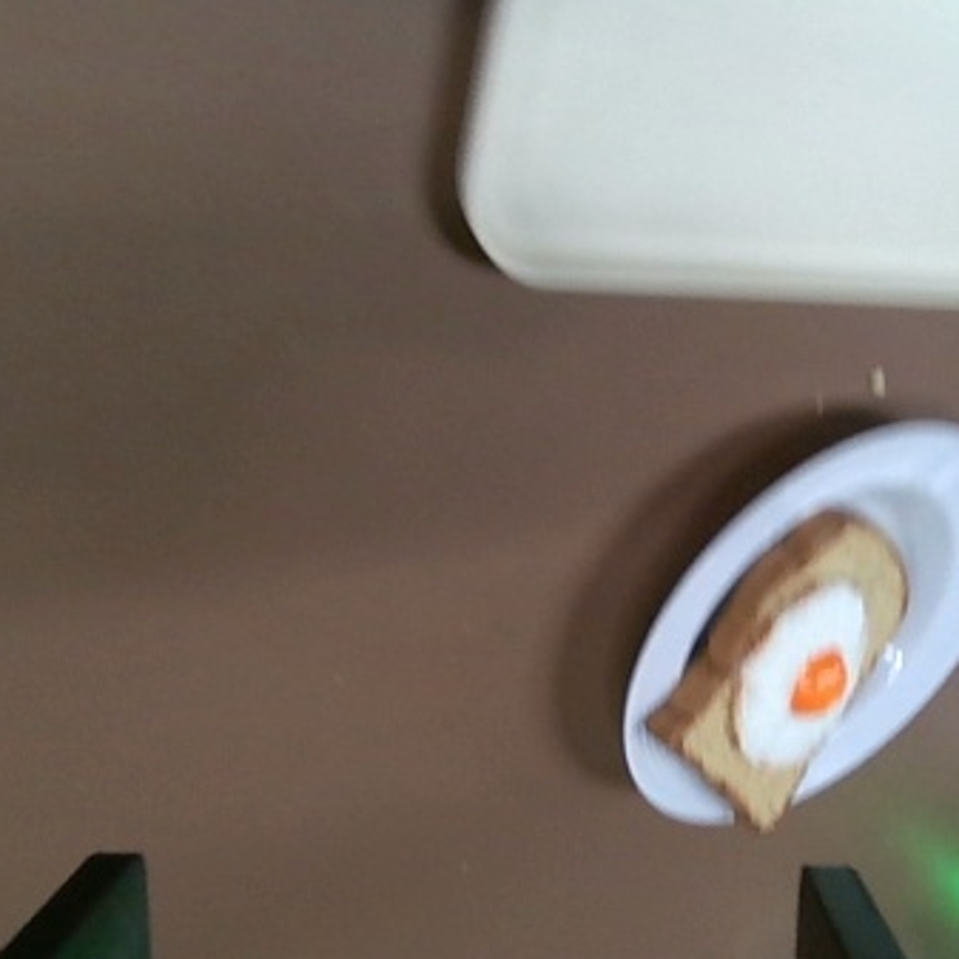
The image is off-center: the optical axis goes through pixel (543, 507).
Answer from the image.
quick one: x, y, z of the egg slice from the camera in millimeters? axes x forward, y left, z up.
(484, -112, -75)

